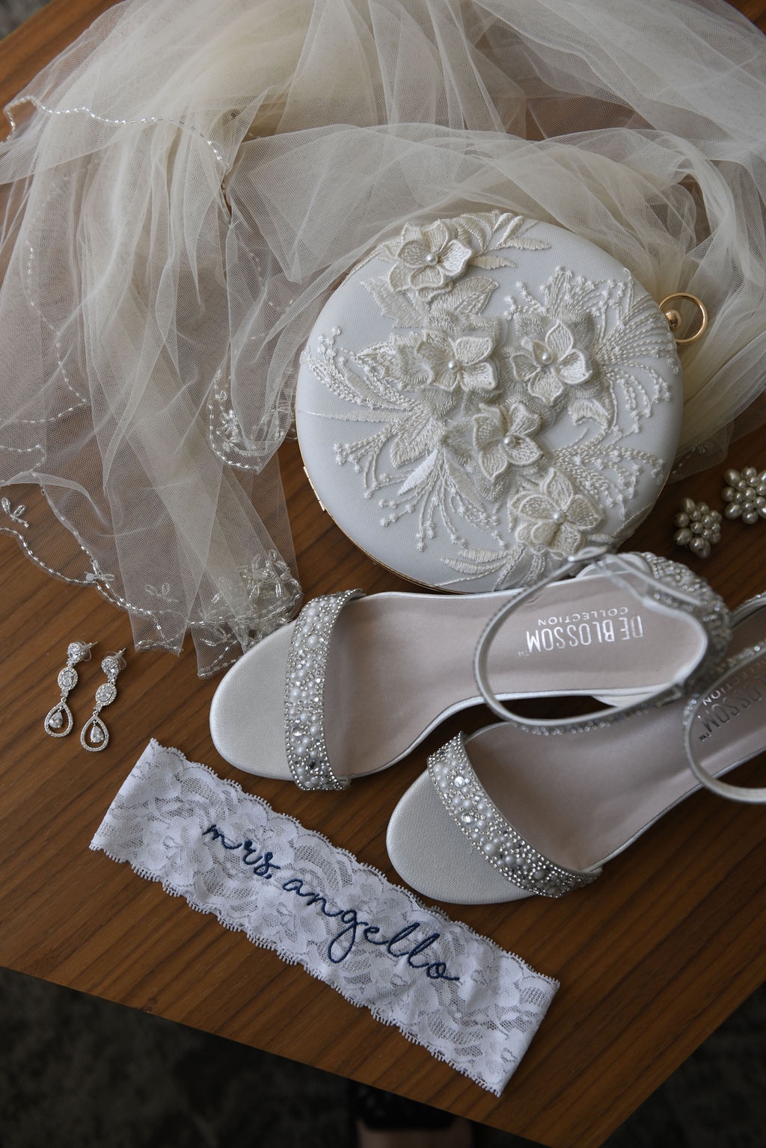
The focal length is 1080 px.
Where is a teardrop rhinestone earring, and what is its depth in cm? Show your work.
Location: (66, 685)
Edge pixels: (53, 736), (81, 642)
Size in the image = √((81 - 53)² + (736 - 642)²) = 98 px
True size ≈ 4.6 cm
Distance = focal length · true size / size in the image = 1080 · 4.6 / 98 = 50.7 cm
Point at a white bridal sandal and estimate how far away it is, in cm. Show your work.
Location: (426, 670)
Edge pixels: (210, 721), (720, 602)
Size in the image = √((720 - 210)² + (721 - 602)²) = 524 px
True size ≈ 23.9 cm
Distance = focal length · true size / size in the image = 1080 · 23.9 / 524 = 49.3 cm
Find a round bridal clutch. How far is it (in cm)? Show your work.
Location: (486, 400)
Edge pixels: (307, 469), (669, 332)
Size in the image = √((669 - 307)² + (469 - 332)²) = 387 px
True size ≈ 17.1 cm
Distance = focal length · true size / size in the image = 1080 · 17.1 / 387 = 47.7 cm
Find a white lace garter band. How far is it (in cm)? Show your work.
Location: (325, 912)
Edge pixels: (122, 789), (528, 1040)
Size in the image = √((528 - 122)² + (1040 - 789)²) = 477 px
True size ≈ 21.5 cm
Distance = focal length · true size / size in the image = 1080 · 21.5 / 477 = 48.7 cm
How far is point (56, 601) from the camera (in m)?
0.510
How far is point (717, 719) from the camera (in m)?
0.496
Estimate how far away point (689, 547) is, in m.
0.516
